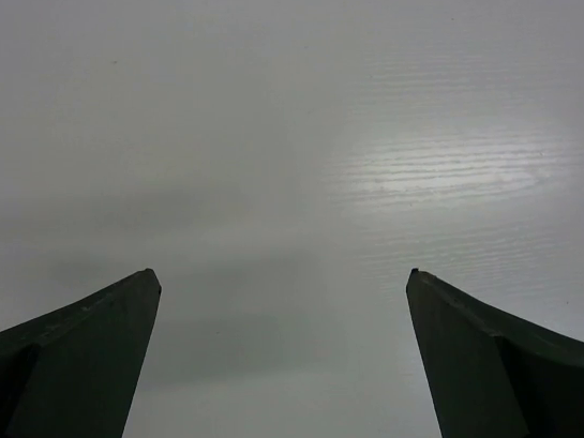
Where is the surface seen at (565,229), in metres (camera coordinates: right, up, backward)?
(0.178, -0.007, -0.267)

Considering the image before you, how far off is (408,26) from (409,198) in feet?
0.353

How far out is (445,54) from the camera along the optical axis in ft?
0.863

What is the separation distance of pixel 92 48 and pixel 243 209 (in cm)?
13.6

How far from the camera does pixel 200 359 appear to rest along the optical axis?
271 mm

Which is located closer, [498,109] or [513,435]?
[513,435]

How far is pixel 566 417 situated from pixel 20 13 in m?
0.329

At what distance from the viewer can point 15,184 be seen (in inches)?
10.48

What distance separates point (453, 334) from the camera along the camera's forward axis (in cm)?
10.7

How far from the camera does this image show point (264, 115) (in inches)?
10.41

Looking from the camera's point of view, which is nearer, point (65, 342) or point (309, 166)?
point (65, 342)

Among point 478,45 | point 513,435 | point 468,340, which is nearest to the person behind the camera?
point 513,435

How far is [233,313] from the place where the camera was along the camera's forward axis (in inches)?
10.60

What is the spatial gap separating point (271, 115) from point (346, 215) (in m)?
0.079

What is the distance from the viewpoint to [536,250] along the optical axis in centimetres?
26.8

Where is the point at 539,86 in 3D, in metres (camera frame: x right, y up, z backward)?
(0.158, 0.085, -0.264)

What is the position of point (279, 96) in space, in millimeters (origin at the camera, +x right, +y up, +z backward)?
(-8, 76, -264)

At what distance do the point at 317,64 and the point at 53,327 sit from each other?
220 millimetres

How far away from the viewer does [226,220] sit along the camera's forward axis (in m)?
0.267

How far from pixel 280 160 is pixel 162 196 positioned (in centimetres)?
7.8

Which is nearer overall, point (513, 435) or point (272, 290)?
point (513, 435)

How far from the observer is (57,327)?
0.093 meters

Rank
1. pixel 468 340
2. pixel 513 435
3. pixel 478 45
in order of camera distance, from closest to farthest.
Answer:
pixel 513 435 < pixel 468 340 < pixel 478 45
